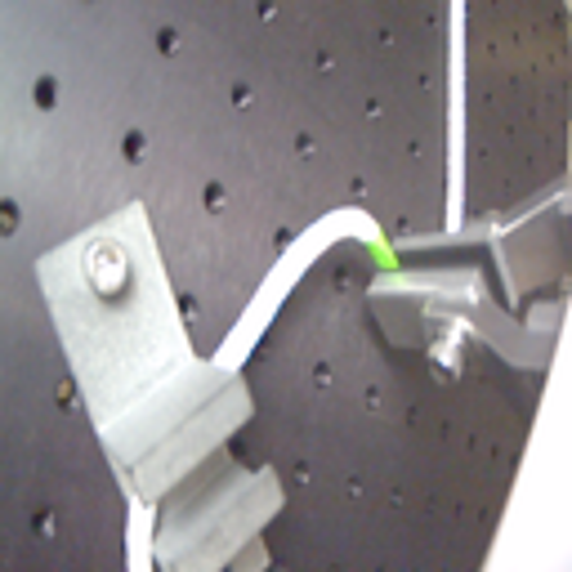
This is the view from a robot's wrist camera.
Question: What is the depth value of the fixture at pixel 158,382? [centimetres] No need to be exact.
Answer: About 11 cm.

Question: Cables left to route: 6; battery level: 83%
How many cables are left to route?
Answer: There are 6 cables left to route.

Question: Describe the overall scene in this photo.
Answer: A white cable with a bright green section runs between grey metal fixtures in front of a dark board full of holes. The fixture on the left is held by a screw, and another white cable runs down from the top on the right. A plain white shape fills the lower right corner.

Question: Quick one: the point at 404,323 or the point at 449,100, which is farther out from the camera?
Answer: The point at 449,100 sits farther back.

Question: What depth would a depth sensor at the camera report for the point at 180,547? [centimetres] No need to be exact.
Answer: Its depth is about 9 cm.

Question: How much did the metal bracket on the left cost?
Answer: Can't tell from the photo.

